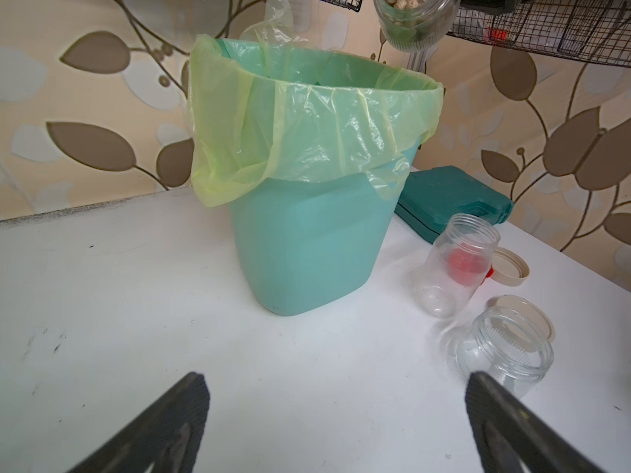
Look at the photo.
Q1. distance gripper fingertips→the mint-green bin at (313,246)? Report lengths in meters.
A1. 0.183 m.

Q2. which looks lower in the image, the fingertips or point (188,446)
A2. Point (188,446).

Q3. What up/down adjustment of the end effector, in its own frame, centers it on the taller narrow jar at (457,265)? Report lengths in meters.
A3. Down by 0.092 m.

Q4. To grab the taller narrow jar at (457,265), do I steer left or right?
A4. Right.

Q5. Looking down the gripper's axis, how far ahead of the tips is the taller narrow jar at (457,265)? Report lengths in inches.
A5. 8.5 in.

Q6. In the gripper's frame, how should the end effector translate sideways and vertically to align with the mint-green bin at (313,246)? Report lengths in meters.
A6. Left by 0.025 m and down by 0.045 m.

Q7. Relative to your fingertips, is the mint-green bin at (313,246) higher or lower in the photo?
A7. Higher.

